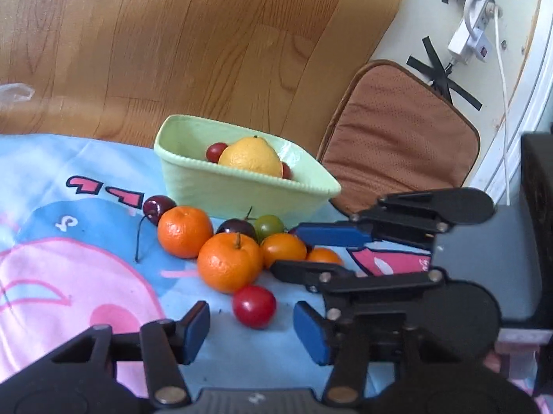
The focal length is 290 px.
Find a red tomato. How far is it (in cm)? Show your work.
Pixel: (254, 306)
Opposite edges: (231, 300), (275, 313)
Span in pixels = sqrt((275 - 231)**2 + (313 - 300)**2) = 46 px
Actual span ~ 2.7 cm
Distance = focal length * actual span / span in pixels = 290 * 2.7 / 46 = 17.0 cm
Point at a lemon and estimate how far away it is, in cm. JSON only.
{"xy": [251, 161], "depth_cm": 26.2}
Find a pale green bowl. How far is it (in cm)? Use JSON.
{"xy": [210, 183], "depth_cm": 21.9}
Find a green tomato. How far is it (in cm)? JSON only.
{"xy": [269, 226], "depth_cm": 22.3}
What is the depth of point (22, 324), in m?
0.113
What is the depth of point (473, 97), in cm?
40.9
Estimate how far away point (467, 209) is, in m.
0.146
